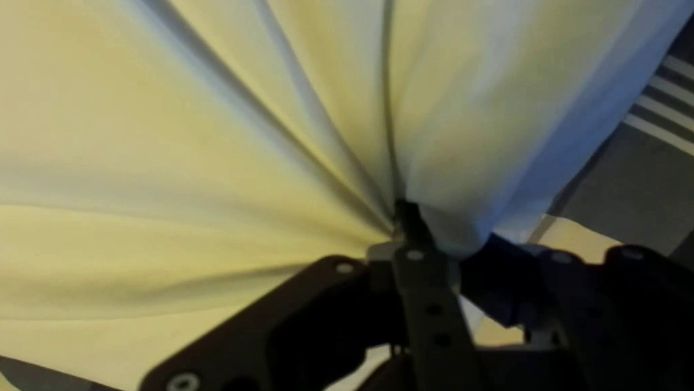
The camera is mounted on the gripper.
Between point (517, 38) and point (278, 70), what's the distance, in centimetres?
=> 7.1 cm
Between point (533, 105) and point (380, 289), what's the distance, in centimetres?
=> 7.2 cm
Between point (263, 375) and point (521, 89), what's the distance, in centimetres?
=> 10.7 cm
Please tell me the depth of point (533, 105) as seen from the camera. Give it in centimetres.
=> 14.6 cm
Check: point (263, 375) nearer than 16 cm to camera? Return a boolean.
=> True
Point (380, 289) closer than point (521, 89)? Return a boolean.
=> True
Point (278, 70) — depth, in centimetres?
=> 15.3 cm
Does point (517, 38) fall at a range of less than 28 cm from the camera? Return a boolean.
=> True
